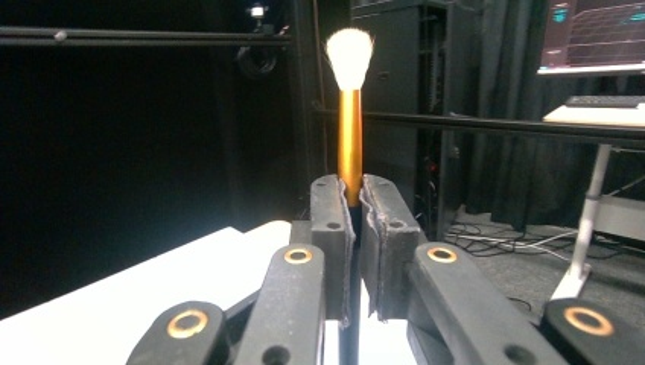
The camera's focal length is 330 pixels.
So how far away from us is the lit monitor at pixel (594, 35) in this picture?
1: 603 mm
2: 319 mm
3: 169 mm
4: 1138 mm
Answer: 4
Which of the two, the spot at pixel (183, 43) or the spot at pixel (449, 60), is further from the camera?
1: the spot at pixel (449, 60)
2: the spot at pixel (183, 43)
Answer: 1
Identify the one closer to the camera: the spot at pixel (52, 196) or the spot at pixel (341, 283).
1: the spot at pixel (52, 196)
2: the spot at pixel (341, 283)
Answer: 2
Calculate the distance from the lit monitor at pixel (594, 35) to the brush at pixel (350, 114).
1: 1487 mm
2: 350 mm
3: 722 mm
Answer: 1
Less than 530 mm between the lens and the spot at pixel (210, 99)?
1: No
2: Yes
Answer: 1
